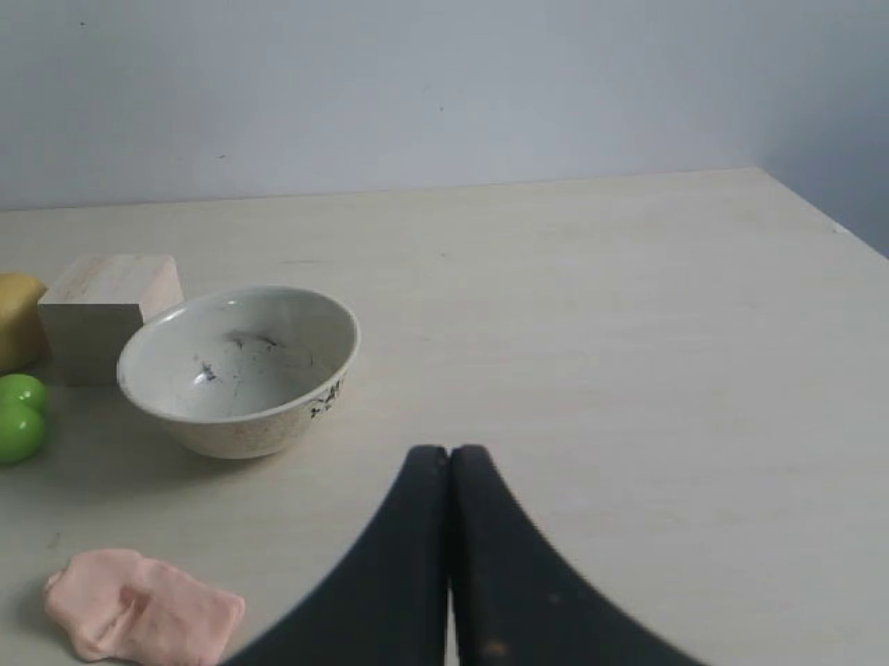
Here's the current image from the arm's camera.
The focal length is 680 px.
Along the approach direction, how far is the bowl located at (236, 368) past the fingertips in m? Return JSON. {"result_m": 0.282}
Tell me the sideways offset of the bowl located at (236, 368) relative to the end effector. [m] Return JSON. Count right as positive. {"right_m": -0.124}
